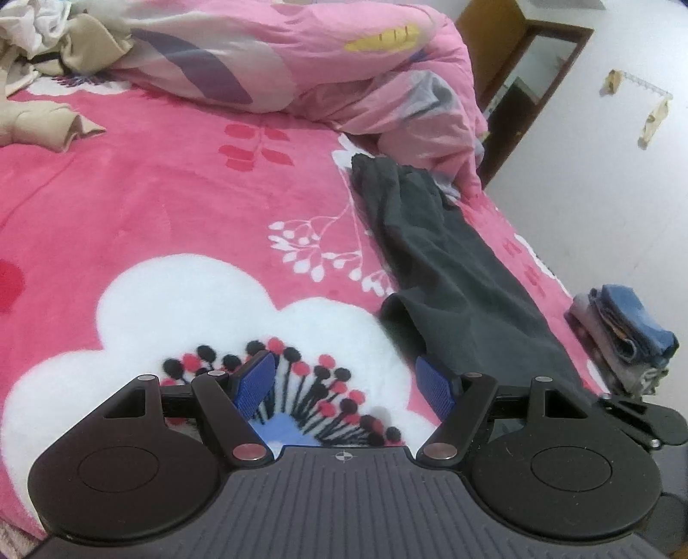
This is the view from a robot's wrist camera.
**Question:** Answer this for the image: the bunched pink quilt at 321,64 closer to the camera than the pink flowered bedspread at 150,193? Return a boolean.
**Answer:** False

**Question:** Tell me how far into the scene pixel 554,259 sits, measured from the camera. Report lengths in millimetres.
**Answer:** 1435

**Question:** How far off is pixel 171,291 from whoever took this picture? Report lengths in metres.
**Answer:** 0.152

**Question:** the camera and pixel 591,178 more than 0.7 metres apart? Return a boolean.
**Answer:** True

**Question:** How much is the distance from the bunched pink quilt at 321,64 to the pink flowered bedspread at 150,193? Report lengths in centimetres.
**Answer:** 34.2

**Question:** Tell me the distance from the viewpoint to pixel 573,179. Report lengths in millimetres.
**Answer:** 1402

